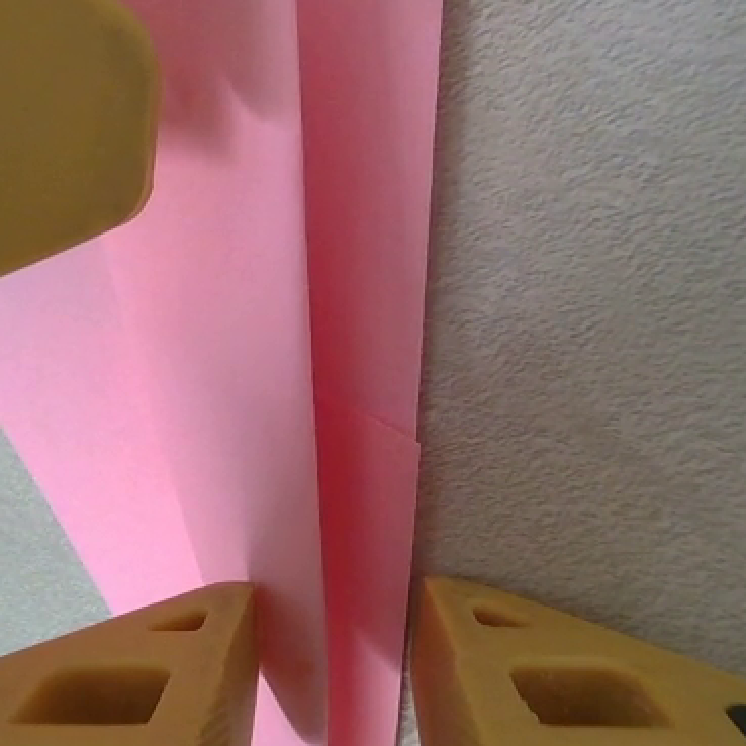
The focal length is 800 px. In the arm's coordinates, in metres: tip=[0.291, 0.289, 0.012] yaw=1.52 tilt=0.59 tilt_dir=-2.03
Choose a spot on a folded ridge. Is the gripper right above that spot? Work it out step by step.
Folded ridge: pixel (306, 294)
Where the gripper would land: (344, 613)
Offset right in the image ≈ -0.005 m
Offset up in the image ≈ 0.038 m
Image right, in the arm's axes = (cos(yaw), sin(yaw)) = (cos(1.52), sin(1.52)) = (0.051, 0.999)
Image up, in the arm's axes = (-sin(yaw), cos(yaw)) = (-0.999, 0.051)
Move = offset right * image right + offset up * image up = -0.005 * (0.051, 0.999) + 0.038 * (-0.999, 0.051) = (-0.038, -0.003) m
New position = tip + move = (0.291, 0.289) + (-0.038, -0.003) = (0.253, 0.286) m
Distance to move = sqrt((-0.038)^2 + (-0.003)^2) = 0.038 m
Lined up (within 0.02 m)? 0.038 >= 0.02, so no
